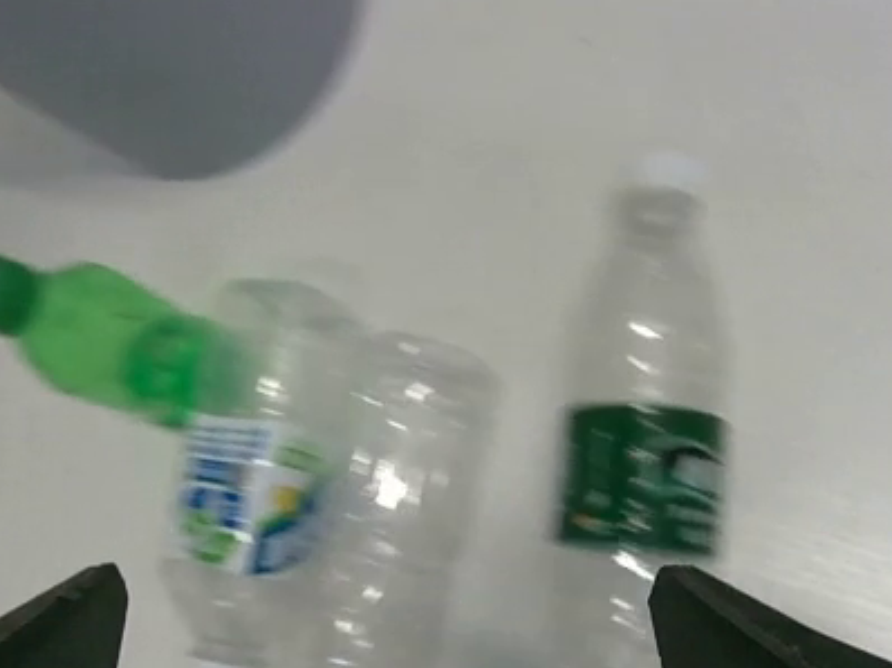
Q1. Image-space vertical direction needed to move the dark green label onto the green bottle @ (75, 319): up or down?
A1. up

Q2. Which way must the dark green label move to reach the green bottle, left or right?
A2. left

Q3. Does the dark green label come in narrower than 29 millimeters? Write 1 for yes and 0 for no.
A3. 0

